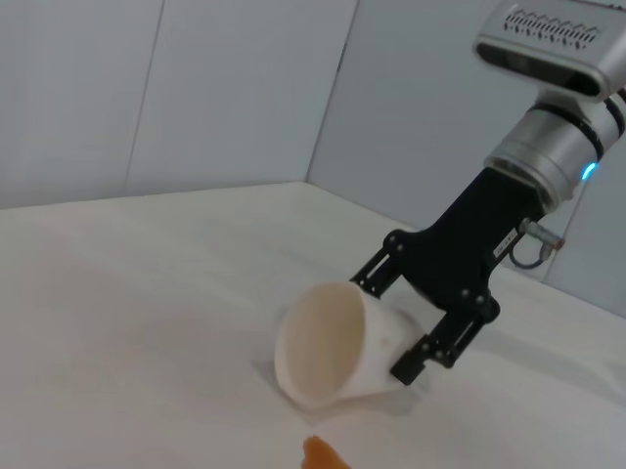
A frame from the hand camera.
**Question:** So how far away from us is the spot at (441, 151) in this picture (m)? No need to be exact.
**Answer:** 0.87

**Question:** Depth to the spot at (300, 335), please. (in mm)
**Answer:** 383

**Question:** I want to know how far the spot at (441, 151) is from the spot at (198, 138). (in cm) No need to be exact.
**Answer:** 37

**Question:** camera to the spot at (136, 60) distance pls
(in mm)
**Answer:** 572

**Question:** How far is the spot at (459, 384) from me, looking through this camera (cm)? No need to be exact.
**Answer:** 46

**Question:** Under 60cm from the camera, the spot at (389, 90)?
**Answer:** nope

